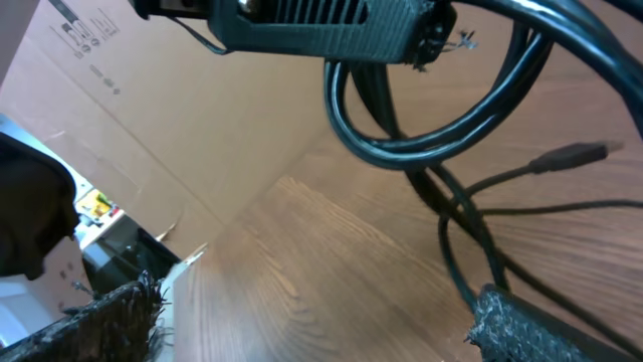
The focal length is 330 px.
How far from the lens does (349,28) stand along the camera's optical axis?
92 mm

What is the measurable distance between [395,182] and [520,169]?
8.08 inches

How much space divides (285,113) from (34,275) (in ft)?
2.511

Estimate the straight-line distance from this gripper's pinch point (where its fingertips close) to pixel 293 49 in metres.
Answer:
0.078

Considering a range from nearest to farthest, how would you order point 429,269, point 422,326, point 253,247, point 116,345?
1. point 116,345
2. point 422,326
3. point 429,269
4. point 253,247

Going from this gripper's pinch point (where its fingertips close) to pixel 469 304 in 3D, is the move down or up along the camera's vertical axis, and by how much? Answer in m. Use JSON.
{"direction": "down", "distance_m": 0.098}

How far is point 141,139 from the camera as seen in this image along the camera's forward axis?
0.801m

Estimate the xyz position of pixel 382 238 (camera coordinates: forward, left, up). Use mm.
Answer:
(502, -98, -91)

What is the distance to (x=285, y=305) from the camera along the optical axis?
0.528 m

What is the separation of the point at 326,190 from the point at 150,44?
540 millimetres

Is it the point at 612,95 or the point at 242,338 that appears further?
the point at 242,338

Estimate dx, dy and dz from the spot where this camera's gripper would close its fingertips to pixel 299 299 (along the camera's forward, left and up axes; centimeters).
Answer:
(42.2, 3.0, -15.5)

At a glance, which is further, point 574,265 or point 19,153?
point 574,265

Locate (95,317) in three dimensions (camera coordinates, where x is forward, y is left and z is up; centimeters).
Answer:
(6.9, 4.8, -3.0)

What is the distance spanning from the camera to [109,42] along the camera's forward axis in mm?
737

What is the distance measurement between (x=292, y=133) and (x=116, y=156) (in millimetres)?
460

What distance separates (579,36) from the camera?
0.070 m

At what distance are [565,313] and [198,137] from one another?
81.2 centimetres

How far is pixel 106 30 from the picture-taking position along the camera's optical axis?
0.731 meters

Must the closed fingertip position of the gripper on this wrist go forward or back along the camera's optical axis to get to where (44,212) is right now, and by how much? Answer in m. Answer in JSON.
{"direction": "forward", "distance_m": 0.146}

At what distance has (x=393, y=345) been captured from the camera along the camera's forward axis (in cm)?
36.4

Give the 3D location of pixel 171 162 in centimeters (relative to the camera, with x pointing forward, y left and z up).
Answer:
(84.0, 38.1, 4.4)

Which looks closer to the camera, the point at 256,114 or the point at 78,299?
the point at 78,299

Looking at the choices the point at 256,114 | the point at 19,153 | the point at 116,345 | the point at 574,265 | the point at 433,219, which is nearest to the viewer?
the point at 116,345

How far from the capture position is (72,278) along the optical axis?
0.873ft

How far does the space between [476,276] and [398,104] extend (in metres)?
0.558

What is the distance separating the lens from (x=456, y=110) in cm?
64.0
